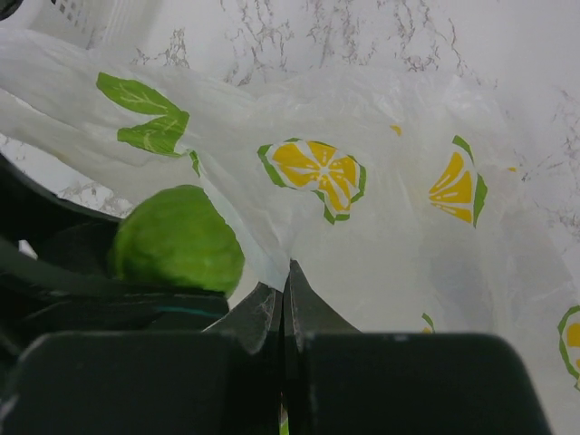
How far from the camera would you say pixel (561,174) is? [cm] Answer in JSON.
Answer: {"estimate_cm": 31.2}
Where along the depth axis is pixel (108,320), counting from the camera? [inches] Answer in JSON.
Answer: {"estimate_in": 5.6}
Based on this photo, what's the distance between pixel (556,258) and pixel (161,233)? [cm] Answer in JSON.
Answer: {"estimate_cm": 33.4}
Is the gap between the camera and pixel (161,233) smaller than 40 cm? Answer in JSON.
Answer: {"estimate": true}
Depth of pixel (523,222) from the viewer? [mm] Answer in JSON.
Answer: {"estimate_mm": 323}
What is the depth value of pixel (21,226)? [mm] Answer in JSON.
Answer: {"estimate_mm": 184}
